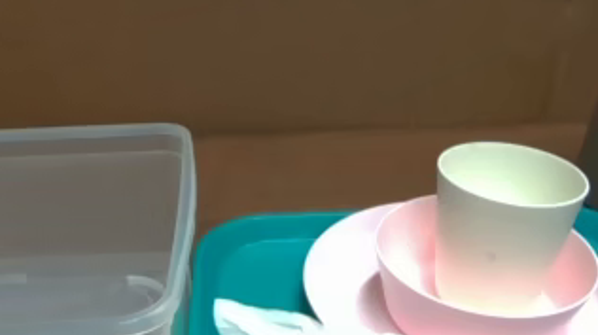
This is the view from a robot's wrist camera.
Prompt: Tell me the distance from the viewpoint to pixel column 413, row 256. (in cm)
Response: Around 38 centimeters.

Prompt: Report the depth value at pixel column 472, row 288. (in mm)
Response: Around 340 millimeters.

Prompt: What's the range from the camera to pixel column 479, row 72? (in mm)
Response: Around 618 millimeters.

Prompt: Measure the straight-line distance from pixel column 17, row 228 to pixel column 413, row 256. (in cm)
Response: Around 25 centimeters.

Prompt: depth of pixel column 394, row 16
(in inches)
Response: Around 23 inches.

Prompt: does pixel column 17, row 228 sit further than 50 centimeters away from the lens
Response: No.

